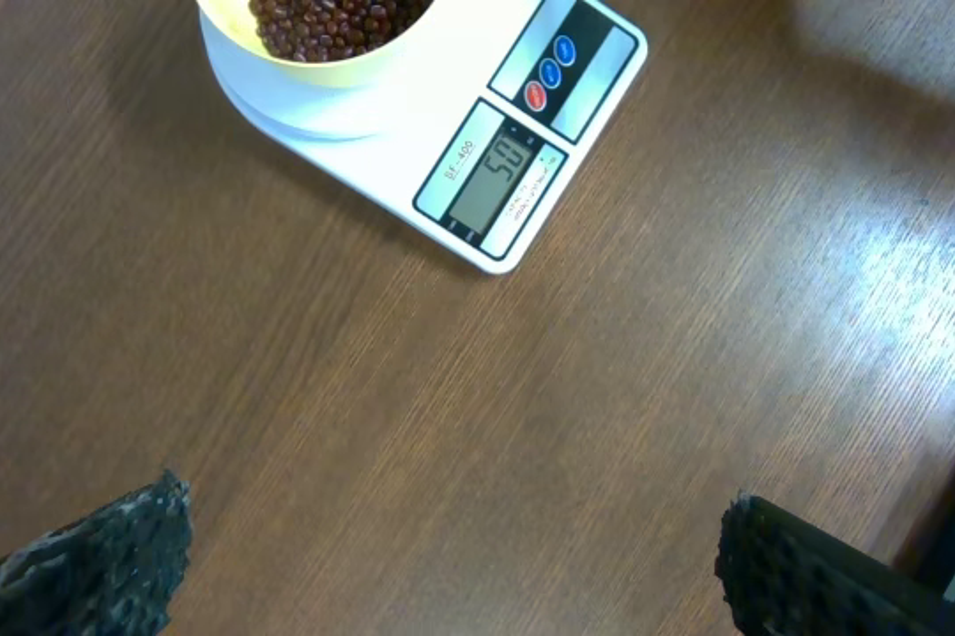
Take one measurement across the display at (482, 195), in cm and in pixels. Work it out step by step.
True span ≈ 5.2 cm
Endpoints: (464, 225), (517, 142)
Span in pixels = √((517 - 464)² + (225 - 142)²) = 98 px
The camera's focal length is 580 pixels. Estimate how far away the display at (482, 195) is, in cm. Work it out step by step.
Distance = focal length · true span / span in pixels = 580 · 5.2 / 98 = 30.8 cm
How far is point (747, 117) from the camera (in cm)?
31.2
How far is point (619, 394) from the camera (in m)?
0.303
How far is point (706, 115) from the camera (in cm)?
31.3
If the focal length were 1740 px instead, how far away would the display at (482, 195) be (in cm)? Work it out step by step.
Distance = focal length · true span / span in pixels = 1740 · 5.2 / 98 = 92.3 cm
